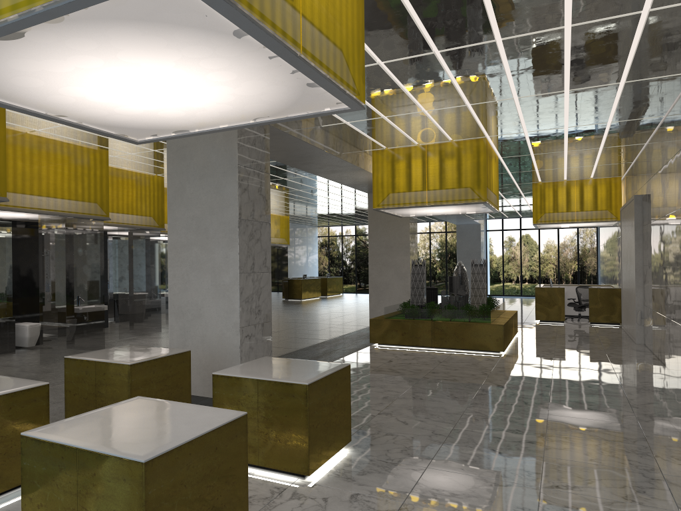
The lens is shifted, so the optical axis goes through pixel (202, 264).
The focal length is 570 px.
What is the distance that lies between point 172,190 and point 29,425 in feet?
19.7

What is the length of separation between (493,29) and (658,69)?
4089 millimetres

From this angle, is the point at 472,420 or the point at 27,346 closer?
the point at 472,420

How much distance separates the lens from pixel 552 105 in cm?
1224

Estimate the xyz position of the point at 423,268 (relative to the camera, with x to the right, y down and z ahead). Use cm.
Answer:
(730, 14, 1877)

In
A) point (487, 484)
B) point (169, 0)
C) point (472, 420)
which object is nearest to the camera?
point (169, 0)

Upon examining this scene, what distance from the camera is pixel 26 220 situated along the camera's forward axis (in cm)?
1749

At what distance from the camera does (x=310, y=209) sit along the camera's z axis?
34628mm

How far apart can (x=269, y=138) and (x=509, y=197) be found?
2278 cm

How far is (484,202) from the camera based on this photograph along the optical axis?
15.3 meters

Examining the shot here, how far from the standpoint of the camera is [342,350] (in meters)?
16.6

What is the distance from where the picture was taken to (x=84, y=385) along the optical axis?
8.33 meters

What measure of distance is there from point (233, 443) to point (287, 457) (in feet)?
6.19

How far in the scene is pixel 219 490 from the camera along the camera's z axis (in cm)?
479

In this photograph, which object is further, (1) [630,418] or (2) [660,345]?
(2) [660,345]

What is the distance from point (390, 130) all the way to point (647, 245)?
876 centimetres

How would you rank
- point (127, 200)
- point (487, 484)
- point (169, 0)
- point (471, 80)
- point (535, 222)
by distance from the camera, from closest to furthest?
point (169, 0) < point (487, 484) < point (471, 80) < point (127, 200) < point (535, 222)

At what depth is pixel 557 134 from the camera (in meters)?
15.0

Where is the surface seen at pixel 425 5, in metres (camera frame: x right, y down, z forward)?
(2.94, -3.40, 7.46)

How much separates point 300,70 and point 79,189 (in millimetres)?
11661

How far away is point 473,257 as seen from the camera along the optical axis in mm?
41266

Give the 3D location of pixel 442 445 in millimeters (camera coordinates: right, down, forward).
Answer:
(3299, 2498, 7825)

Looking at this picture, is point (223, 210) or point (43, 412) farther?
point (223, 210)
